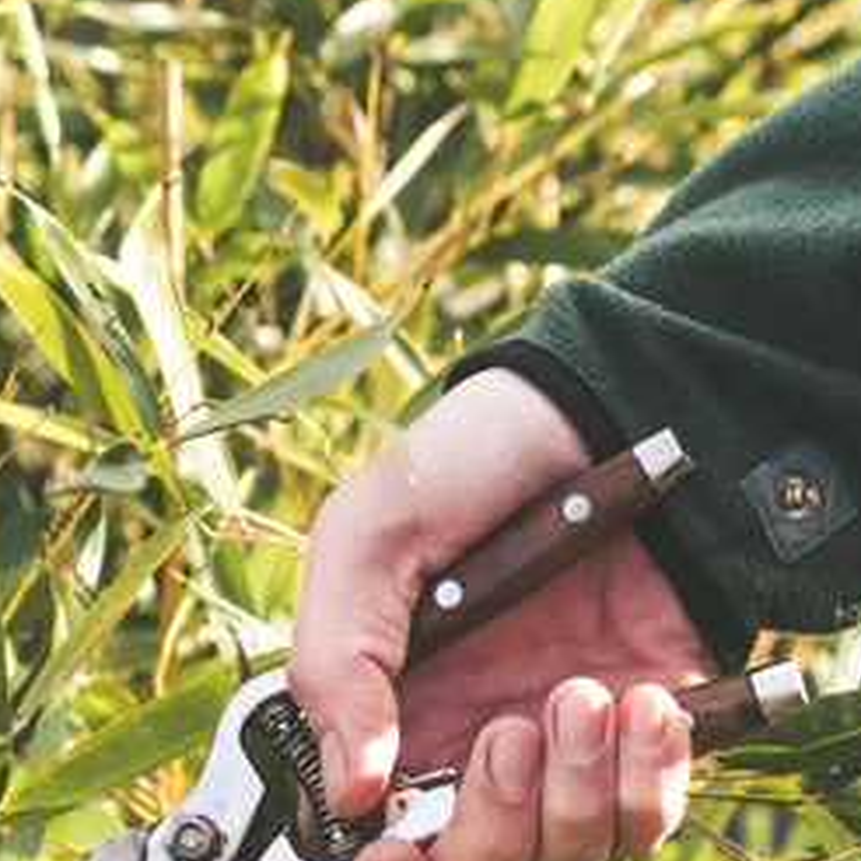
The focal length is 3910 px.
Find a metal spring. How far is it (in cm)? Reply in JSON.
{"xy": [309, 775], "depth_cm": 90.0}
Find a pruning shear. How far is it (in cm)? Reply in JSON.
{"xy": [285, 768], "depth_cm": 90.0}
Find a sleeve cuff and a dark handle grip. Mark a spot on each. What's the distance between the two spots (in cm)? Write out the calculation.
Sleeve cuff: at (652, 519), depth ≈ 95.7 cm
Dark handle grip: at (533, 551), depth ≈ 92.7 cm
Offset across the image ≈ 3.1 cm
Depth offset = 95.7 − 92.7 = 3.0 cm
Total distance = √(offset across the image² + depth offset²) = √(3.1² + 3.0²) = 4.3 cm
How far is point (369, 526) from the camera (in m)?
0.917
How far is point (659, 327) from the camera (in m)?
0.934
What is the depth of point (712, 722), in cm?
90.5
